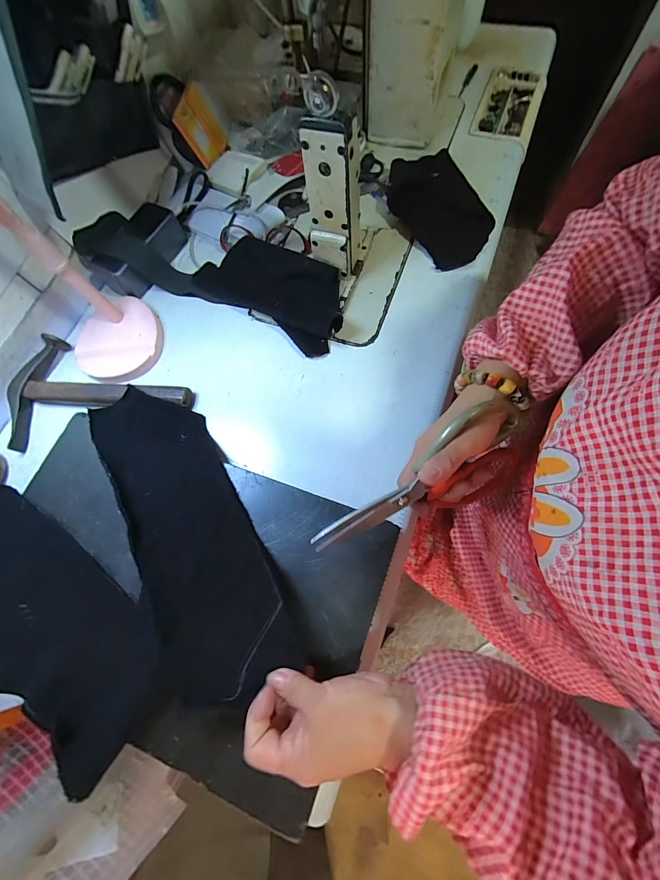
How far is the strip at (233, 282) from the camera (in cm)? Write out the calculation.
Edges: (102, 214), (342, 322)
Physical size ≈ 35.3 cm
Size in pixels = sqrt((342 - 102)^2 + (322 - 214)^2) = 263 px
Focal length ≈ 330 px
Depth = focal length * physical size / size in pixels = 330 * 35.3 / 263 = 44.3 cm
